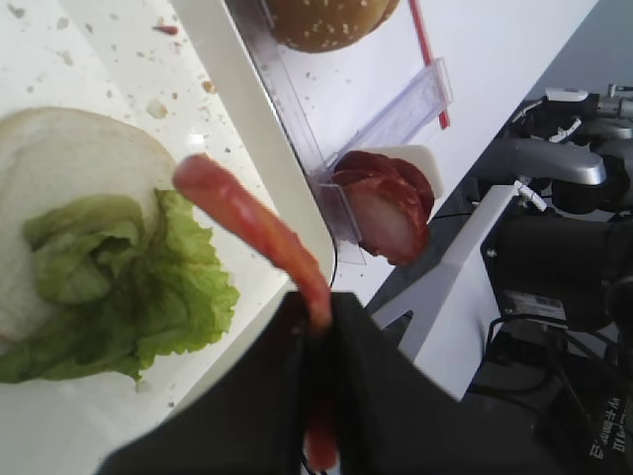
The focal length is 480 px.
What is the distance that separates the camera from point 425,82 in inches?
14.32

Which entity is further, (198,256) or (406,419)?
(198,256)

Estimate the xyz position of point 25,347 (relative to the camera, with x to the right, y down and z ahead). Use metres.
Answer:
(-0.094, 0.043, 0.157)

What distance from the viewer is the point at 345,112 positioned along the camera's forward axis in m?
0.307

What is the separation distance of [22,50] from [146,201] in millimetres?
68

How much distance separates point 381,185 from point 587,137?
97.9cm

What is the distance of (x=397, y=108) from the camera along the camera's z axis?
343 mm

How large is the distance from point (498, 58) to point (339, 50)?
0.226 m

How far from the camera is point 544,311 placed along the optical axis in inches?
16.44

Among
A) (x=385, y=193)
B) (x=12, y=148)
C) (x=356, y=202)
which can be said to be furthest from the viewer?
(x=356, y=202)

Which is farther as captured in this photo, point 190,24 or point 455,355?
point 455,355

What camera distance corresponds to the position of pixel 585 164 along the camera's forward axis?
913 millimetres

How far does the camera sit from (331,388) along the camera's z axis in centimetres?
11.2

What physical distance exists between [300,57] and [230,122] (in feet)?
0.207

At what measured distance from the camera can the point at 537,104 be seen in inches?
41.68

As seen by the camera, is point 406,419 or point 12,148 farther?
point 12,148

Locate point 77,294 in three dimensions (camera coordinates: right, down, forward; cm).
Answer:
(-8.3, 2.8, 16.9)

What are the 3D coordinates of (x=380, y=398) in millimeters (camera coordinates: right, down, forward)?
(9, 27, 71)

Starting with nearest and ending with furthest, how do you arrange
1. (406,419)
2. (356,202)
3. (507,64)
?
(406,419) → (356,202) → (507,64)

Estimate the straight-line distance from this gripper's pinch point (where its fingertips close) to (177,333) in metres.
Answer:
0.091

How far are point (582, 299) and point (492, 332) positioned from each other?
88 mm

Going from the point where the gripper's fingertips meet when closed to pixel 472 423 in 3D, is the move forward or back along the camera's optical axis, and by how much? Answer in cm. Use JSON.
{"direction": "back", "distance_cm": 5.8}

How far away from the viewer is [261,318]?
0.875ft

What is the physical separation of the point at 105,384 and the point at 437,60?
1.019ft

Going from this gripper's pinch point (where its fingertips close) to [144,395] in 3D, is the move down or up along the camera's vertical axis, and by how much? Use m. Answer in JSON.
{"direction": "down", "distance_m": 0.054}

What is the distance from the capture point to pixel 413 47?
1.164 ft

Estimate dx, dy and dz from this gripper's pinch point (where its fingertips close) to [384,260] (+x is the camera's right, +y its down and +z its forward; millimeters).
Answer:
(48, 6, 234)
